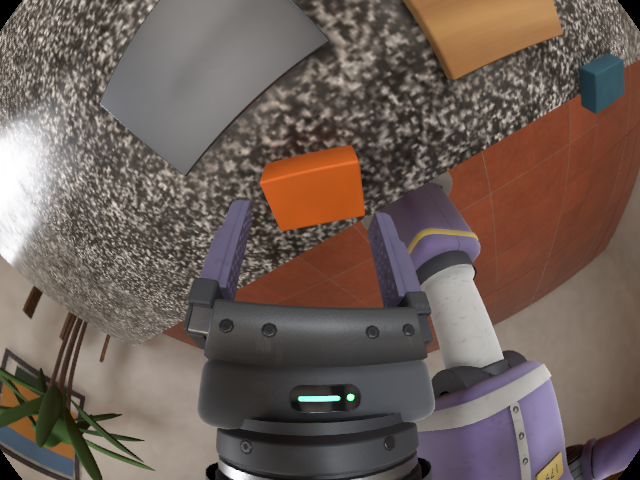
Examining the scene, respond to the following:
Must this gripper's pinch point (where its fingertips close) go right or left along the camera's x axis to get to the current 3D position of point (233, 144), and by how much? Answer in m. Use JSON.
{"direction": "left", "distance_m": 0.062}

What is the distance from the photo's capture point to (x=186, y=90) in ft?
0.375

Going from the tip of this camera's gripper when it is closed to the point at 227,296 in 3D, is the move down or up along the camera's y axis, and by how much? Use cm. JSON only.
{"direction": "down", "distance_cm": 3.6}

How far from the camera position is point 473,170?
4.018ft

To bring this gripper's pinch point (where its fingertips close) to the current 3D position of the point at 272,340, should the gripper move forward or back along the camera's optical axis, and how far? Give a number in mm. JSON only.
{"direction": "back", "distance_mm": 69}

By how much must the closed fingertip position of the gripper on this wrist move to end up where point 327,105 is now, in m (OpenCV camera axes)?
(0.010, -0.081, 0.013)

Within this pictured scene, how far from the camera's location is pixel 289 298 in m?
2.189

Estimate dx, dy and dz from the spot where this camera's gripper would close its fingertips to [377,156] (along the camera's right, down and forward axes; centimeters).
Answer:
(5.1, -5.4, 4.4)

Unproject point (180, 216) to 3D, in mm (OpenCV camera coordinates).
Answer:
(-142, -24, 204)

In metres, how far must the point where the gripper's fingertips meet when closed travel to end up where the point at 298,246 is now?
0.118

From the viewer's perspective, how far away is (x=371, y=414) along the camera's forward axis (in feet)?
0.157

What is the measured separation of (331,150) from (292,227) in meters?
0.068

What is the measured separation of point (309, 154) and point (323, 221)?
0.053 meters

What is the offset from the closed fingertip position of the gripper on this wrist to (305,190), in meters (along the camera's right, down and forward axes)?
(-0.006, -0.022, 0.030)

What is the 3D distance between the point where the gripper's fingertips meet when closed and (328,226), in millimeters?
97

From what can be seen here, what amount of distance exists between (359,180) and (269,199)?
2.59 inches

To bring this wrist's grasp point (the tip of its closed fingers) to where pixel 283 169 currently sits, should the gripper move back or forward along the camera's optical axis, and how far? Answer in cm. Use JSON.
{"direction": "forward", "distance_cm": 2.8}

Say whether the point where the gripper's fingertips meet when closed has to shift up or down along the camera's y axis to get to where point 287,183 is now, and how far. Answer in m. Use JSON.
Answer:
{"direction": "up", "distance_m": 0.026}

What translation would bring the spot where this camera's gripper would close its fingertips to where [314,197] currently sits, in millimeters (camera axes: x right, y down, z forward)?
(0, -17, 35)

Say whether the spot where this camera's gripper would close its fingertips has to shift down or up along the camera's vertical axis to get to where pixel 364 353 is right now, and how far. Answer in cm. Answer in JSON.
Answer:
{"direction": "down", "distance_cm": 4.7}
